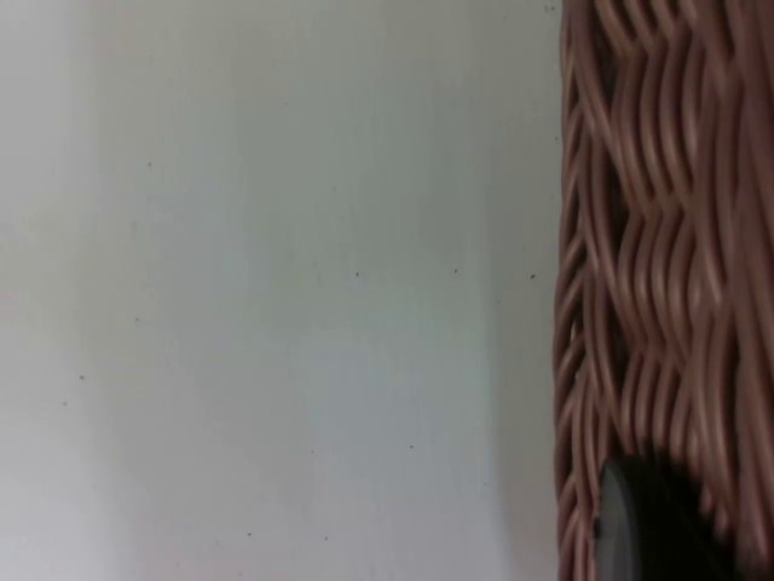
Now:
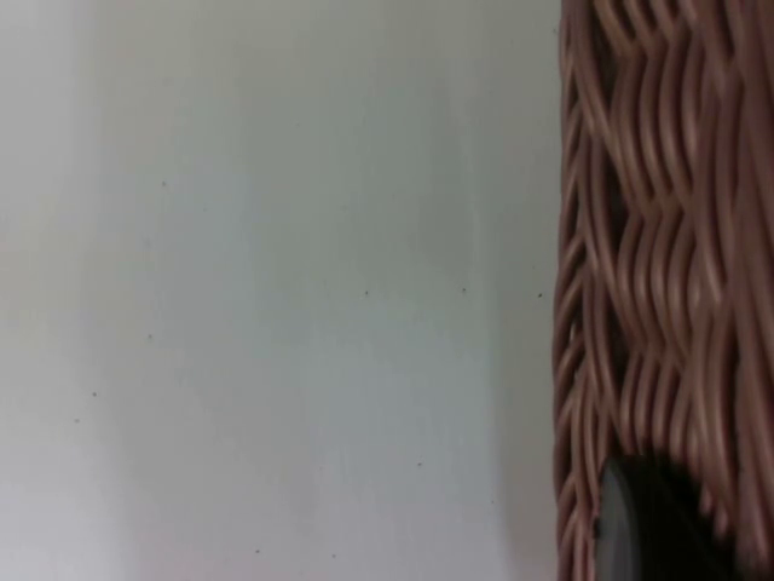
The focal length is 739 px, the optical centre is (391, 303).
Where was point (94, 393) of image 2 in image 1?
[83, 377]
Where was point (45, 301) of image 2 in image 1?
[31, 284]
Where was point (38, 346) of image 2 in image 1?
[24, 329]
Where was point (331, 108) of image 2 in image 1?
[320, 86]
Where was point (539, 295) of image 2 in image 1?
[533, 276]
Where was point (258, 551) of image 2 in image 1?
[251, 533]
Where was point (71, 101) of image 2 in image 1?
[55, 79]
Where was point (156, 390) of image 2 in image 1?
[146, 373]
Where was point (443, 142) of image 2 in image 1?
[434, 120]
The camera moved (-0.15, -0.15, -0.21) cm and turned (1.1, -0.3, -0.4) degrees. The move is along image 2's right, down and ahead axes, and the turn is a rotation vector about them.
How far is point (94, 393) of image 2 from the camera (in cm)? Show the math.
Match in image 1: (83, 377)
Lens distortion: small
With the camera's turn undone = (83, 377) rotated by (-1.1, 0.3, 0.4) degrees = (86, 389)
Shift in x = 86 - 94 = -8 px, too small to triangulate
Estimated depth ≈ 21.1 cm
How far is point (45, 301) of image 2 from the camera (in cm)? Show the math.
Match in image 1: (31, 284)
Lens distortion: small
With the camera's turn undone = (31, 284) rotated by (-1.1, 0.3, 0.4) degrees = (36, 296)
Shift in x = 36 - 45 = -9 px, too small to triangulate
Estimated depth ≈ 20.5 cm
